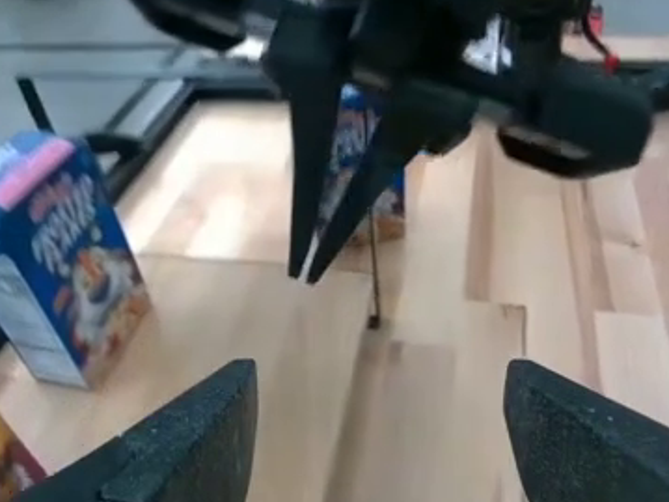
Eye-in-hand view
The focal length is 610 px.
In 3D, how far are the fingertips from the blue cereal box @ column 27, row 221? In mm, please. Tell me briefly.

The blue cereal box @ column 27, row 221 is 226 mm away.

